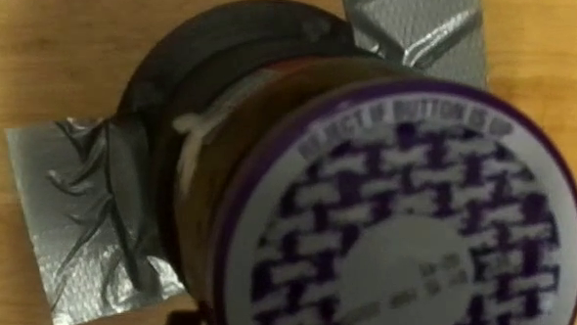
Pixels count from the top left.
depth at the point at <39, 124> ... 23.5 cm
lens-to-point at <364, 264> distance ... 11.7 cm
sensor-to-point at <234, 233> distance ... 11.4 cm
